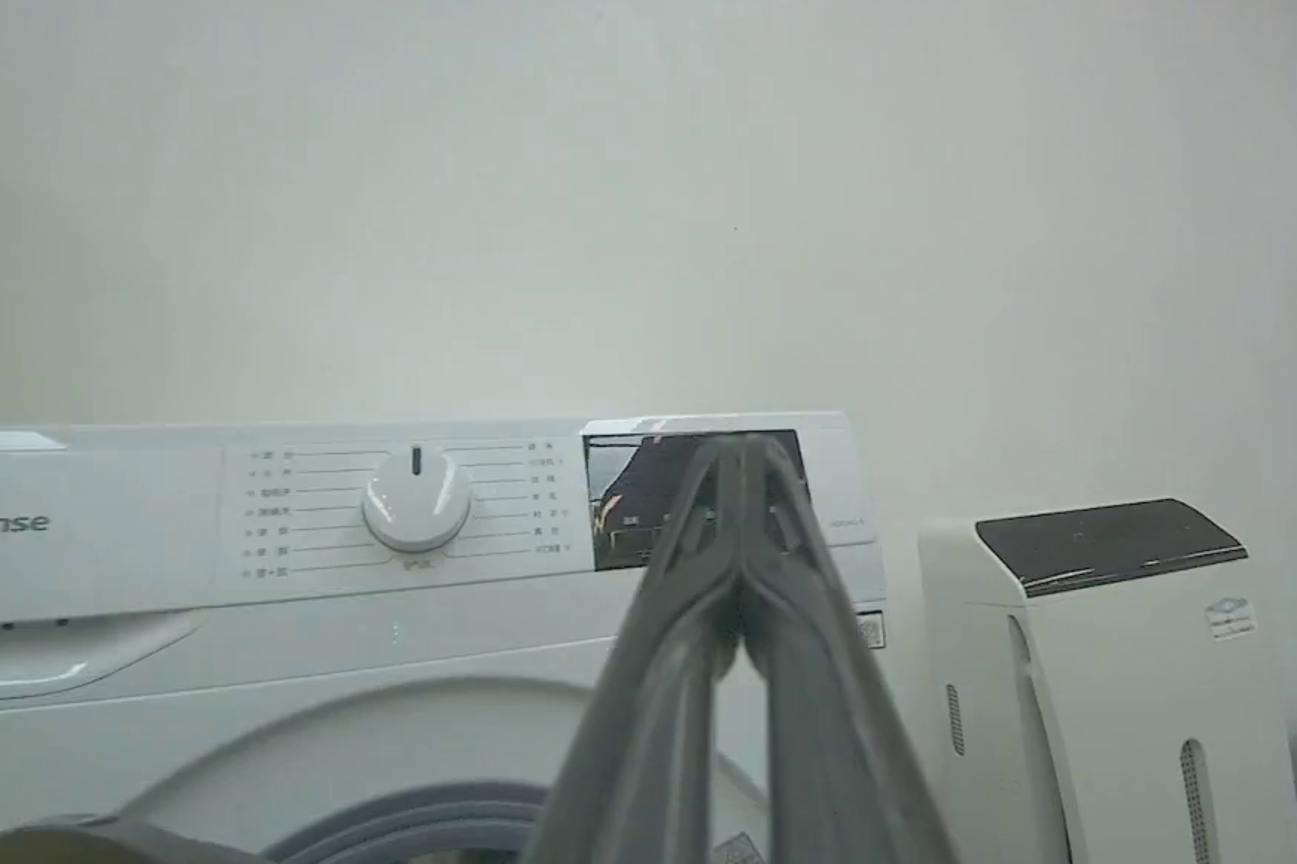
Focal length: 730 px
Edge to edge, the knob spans 0.059 m.
